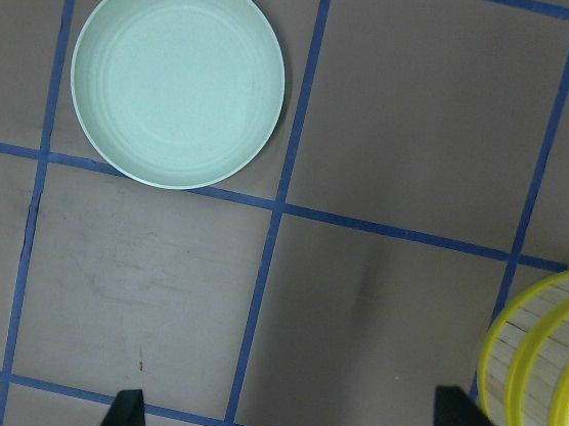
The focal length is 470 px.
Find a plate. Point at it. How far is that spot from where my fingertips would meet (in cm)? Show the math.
Where the fingertips would meet: pixel (286, 399), depth ≈ 16.0 cm
Plate: pixel (179, 74), depth ≈ 46.2 cm
Ahead = object depth − fingertip depth = 46.2 − 16.0 = 30.2 cm
Right of the fingertips ≈ -8.2 cm
Down from the fingertips ≈ -20.8 cm
Distance = √(ahead² + right² + down²) = √(30.2² + (-8.2)² + (-20.8)²) = 37.6 cm
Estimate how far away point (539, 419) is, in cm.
38.7
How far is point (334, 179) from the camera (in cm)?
47.3
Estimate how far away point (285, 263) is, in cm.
48.4
